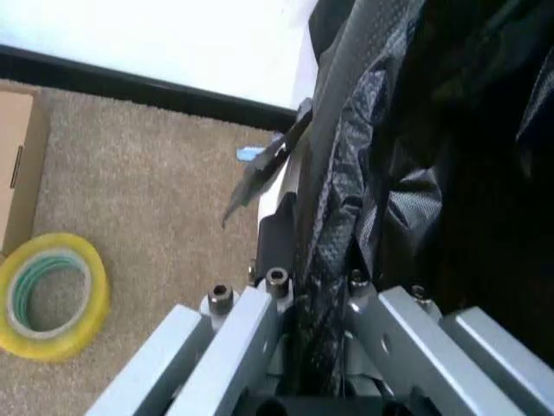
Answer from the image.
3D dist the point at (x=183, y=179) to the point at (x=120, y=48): 18.6 centimetres
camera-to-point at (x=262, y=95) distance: 55.0 centimetres
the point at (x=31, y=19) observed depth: 39.7 centimetres
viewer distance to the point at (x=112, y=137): 49.7 centimetres
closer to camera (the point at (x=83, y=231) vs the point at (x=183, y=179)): the point at (x=83, y=231)
